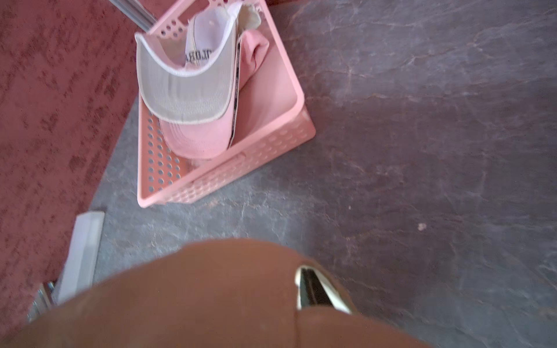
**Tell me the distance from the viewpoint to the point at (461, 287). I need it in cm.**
16.7 centimeters.

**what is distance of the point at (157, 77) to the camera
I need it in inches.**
12.9 inches.

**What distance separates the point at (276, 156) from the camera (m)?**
0.273 meters.

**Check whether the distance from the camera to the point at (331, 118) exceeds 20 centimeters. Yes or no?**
Yes.

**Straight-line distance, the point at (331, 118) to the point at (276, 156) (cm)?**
8.8 centimeters.

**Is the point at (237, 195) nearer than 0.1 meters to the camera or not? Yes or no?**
No.

